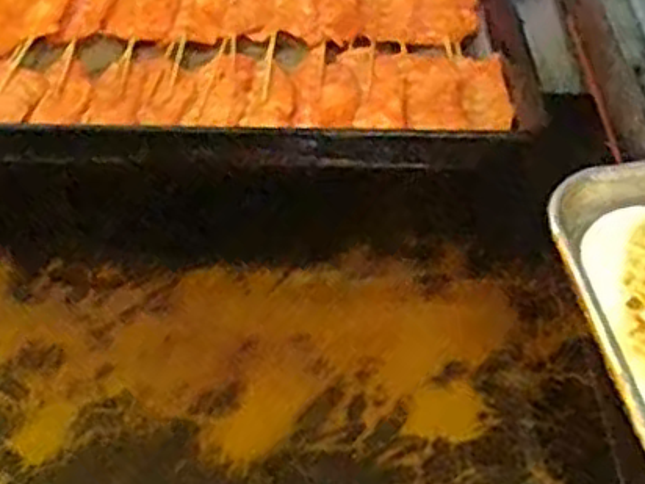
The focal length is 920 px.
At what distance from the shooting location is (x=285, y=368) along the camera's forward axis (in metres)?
0.697

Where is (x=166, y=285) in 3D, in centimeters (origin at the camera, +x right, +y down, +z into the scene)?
(-12.8, 3.6, 75.1)

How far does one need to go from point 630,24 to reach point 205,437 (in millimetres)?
414

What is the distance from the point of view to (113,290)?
2.441 ft

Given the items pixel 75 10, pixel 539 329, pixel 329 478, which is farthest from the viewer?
pixel 75 10

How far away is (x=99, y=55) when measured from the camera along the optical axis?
2.893 ft

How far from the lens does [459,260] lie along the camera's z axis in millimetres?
768

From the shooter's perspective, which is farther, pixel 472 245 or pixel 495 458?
pixel 472 245

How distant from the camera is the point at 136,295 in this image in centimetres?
74.1

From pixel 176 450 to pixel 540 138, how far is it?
0.381 metres

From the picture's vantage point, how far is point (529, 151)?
0.766 m

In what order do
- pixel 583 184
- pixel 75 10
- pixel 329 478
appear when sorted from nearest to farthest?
1. pixel 583 184
2. pixel 329 478
3. pixel 75 10

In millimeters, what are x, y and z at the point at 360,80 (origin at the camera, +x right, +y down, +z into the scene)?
(34, -145, 836)

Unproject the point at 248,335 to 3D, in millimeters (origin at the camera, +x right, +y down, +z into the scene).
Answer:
(-58, 73, 715)

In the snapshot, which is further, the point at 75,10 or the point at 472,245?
the point at 75,10

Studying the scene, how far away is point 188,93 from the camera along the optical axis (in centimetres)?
82.4

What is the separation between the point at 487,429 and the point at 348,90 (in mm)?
325

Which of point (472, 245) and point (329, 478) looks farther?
point (472, 245)

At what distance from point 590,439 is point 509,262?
164mm

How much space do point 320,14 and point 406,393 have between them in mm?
430

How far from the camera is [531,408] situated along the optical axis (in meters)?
0.677

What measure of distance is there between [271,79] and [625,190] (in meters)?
0.401

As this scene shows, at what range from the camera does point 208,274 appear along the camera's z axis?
75.3 cm
